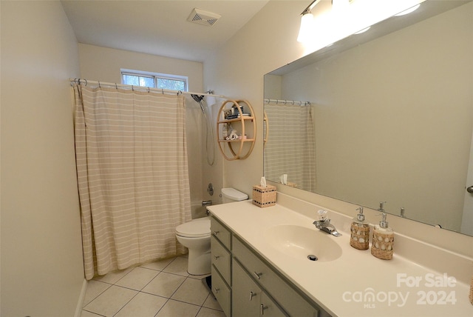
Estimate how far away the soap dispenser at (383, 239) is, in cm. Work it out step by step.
Edges: (385, 213), (380, 259)
Physical size ≈ 19.9 cm
Apparent size = √((385 − 380)² + (259 − 213)²) = 46 px
Focal length ≈ 200 px
Distance = focal length × physical size ÷ apparent size = 200 × 19.9 ÷ 46 = 86.5 cm
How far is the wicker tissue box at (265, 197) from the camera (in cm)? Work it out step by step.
Edges: (252, 196), (276, 196)
Physical size ≈ 19.4 cm
Apparent size = 276 − 252 = 24 px
Distance = focal length × physical size ÷ apparent size = 200 × 19.4 ÷ 24 = 161.7 cm
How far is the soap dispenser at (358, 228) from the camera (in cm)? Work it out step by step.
Edges: (360, 206), (359, 250)
Physical size ≈ 20.4 cm
Apparent size = √((360 − 359)² + (250 − 206)²) = 44 px
Distance = focal length × physical size ÷ apparent size = 200 × 20.4 ÷ 44 = 92.7 cm
